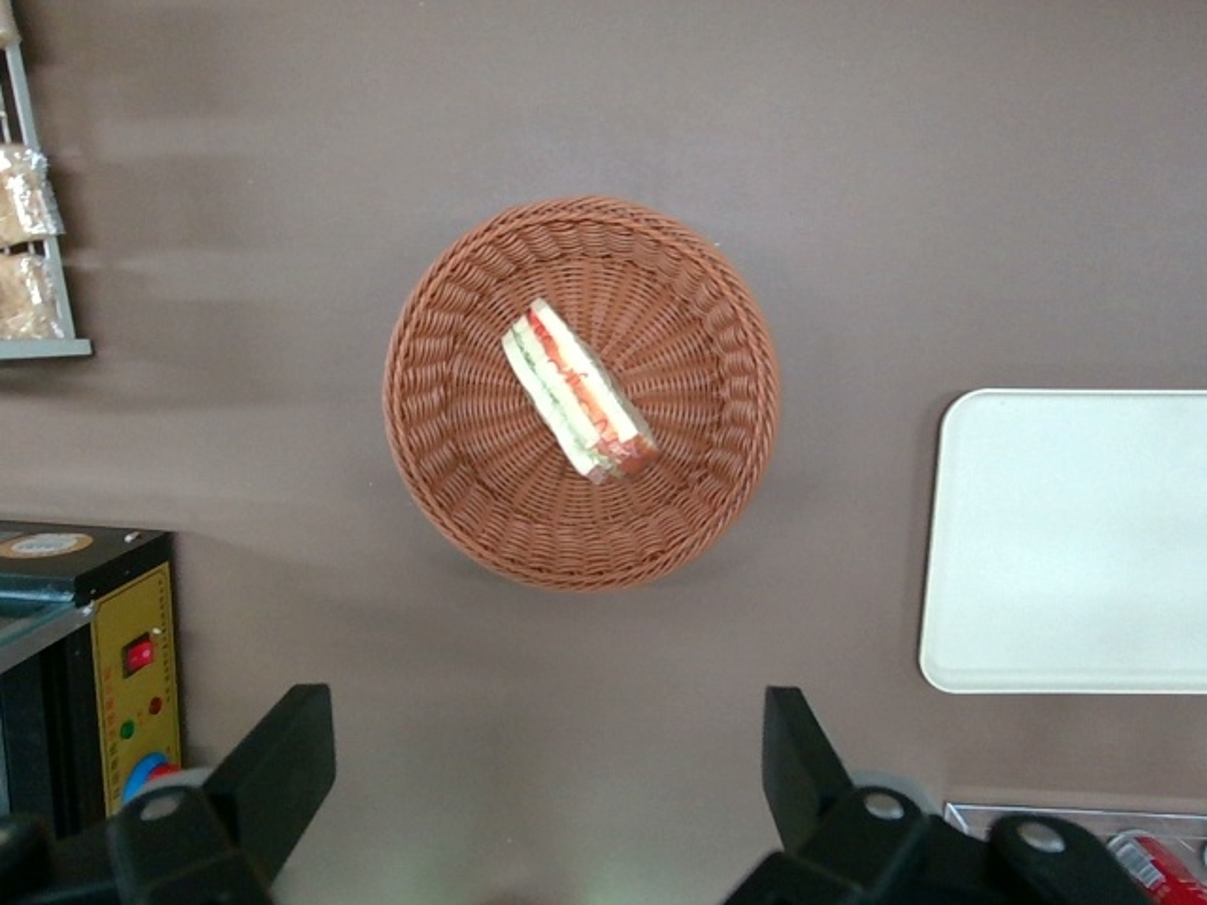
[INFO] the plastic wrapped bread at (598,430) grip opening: 6cm
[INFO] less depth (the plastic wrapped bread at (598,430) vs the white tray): The plastic wrapped bread
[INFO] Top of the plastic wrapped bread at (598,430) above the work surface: 13cm
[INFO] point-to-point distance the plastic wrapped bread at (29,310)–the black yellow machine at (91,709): 31cm
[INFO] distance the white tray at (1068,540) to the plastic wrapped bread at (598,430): 43cm
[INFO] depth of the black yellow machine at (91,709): 53cm
